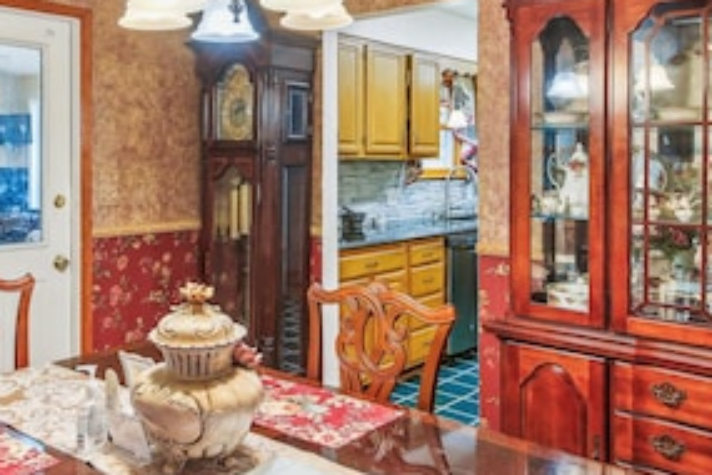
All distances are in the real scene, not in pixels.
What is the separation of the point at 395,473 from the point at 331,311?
3381 millimetres

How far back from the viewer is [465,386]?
4.65m

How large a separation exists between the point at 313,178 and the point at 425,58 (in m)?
1.66

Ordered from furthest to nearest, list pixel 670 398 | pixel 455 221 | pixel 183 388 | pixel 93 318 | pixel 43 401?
1. pixel 455 221
2. pixel 93 318
3. pixel 670 398
4. pixel 43 401
5. pixel 183 388

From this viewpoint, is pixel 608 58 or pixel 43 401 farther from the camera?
pixel 608 58

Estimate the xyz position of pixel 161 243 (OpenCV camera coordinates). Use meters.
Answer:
(-1.00, 0.03, 3.74)

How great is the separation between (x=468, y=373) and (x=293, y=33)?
2.43 m

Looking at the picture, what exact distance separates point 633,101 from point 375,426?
1.38 m

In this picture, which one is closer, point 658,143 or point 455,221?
point 658,143

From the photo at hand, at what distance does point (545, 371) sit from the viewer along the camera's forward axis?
104 inches

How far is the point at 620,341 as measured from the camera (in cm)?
252

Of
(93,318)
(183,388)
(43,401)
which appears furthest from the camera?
(93,318)

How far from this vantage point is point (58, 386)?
1.96 m

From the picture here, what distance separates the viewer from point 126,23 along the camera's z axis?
170 cm

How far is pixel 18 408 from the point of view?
1785 mm

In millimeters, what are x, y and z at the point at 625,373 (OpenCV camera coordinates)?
(798, 409, 2511)

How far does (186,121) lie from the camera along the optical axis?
3.82 m

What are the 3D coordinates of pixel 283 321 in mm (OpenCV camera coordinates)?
(-374, 406, 3736)

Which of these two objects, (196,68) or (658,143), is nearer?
(658,143)

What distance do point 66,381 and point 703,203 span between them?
193 centimetres

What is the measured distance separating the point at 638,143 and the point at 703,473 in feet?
3.22

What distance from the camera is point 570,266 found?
8.88 feet

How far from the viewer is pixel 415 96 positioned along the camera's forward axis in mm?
4907
